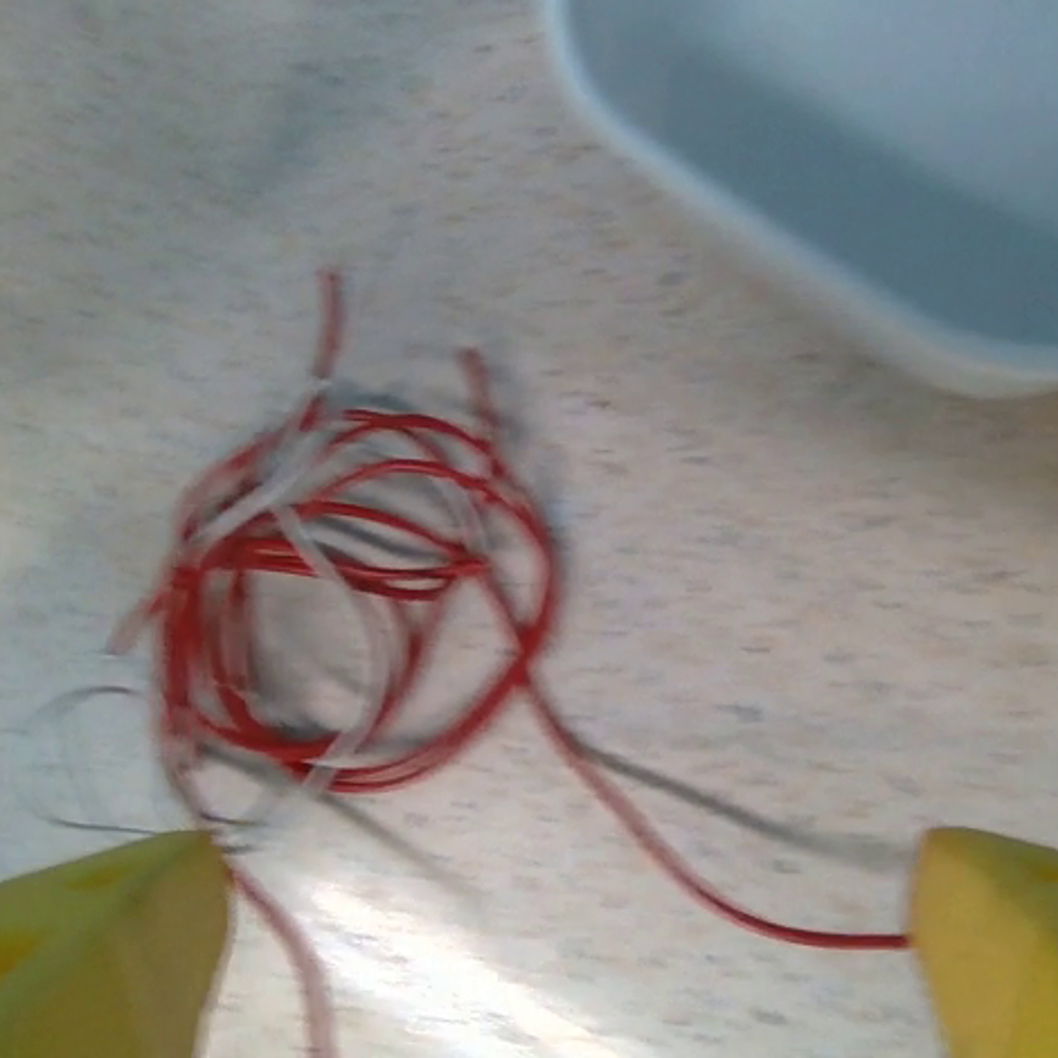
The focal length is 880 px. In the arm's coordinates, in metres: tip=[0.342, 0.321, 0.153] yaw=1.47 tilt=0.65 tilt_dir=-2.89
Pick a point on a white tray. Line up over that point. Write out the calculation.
White tray: pixel (1014, 190)
Where the gripper would land: (704, 759)
Error right in the picture ≈ 0.082 m
Error up in the picture ≈ 0.139 m
Picture right, in the arm's axes = (cos(yaw), sin(yaw)) = (cos(1.47), sin(1.47)) = (0.101, 0.995)
Picture up, in the arm's axes = (-sin(yaw), cos(yaw)) = (-0.995, 0.101)
Move = error right * picture right + error up * picture up = 0.082 * (0.101, 0.995) + 0.139 * (-0.995, 0.101) = (-0.130, 0.096) m
Target = tip + move = (0.342, 0.321) + (-0.130, 0.096) = (0.212, 0.417) m
Distance to move = sqrt((-0.130)^2 + 0.096^2) = 0.162 m
Lined up to begin with (within 0.02 m)? 0.162 >= 0.02, so no
